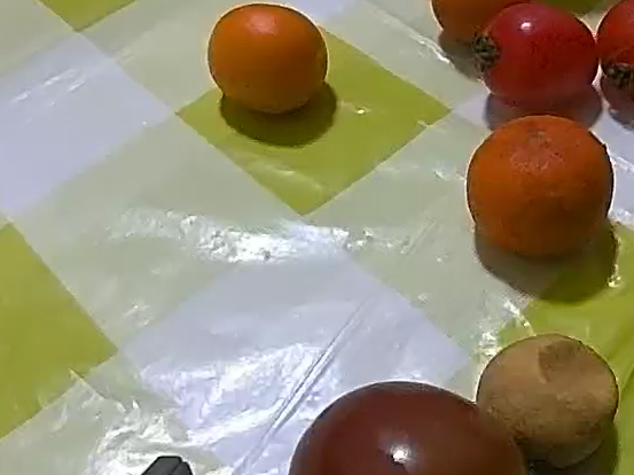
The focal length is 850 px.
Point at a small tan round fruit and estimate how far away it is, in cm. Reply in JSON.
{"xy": [550, 391], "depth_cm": 16.0}
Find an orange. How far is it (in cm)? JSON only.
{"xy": [538, 184], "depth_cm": 19.0}
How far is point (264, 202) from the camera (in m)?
0.221
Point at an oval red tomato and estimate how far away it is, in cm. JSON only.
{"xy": [538, 54], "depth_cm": 22.0}
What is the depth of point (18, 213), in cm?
22.3
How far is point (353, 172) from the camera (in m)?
0.226
